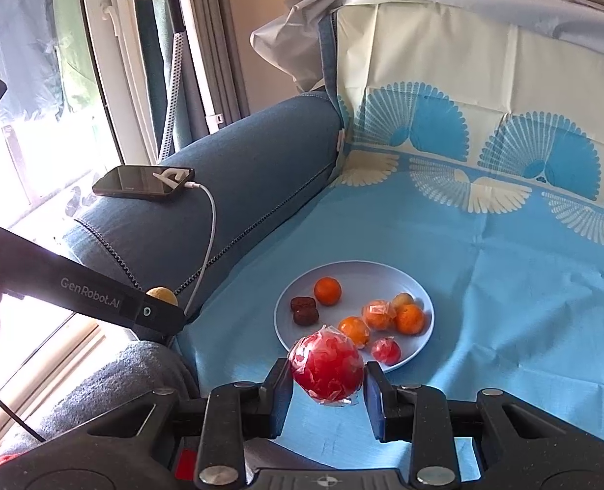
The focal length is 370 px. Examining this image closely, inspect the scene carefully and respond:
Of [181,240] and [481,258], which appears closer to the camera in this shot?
[181,240]

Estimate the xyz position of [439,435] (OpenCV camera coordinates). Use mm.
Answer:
(29, 40, 66)

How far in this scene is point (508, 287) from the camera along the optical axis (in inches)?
18.15

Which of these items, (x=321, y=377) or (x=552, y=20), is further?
(x=552, y=20)

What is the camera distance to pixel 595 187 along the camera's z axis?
0.572m

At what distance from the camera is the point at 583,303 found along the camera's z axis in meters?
0.408

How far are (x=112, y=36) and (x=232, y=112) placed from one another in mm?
507

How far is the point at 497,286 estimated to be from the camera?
1.533ft

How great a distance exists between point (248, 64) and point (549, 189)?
0.971 meters

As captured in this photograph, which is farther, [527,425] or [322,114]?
[322,114]

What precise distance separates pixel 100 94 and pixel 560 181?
131.7cm

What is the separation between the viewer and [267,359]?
1.373ft

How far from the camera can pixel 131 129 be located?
3.728 ft

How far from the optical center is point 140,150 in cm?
119.1

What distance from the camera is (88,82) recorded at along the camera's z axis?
4.003 ft

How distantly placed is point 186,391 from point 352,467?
8.12 inches

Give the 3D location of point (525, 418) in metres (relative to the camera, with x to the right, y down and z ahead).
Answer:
(0.054, 0.041, 0.069)

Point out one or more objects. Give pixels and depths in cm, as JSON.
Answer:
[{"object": "garment steamer stand", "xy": [174, 52], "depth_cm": 79.7}]
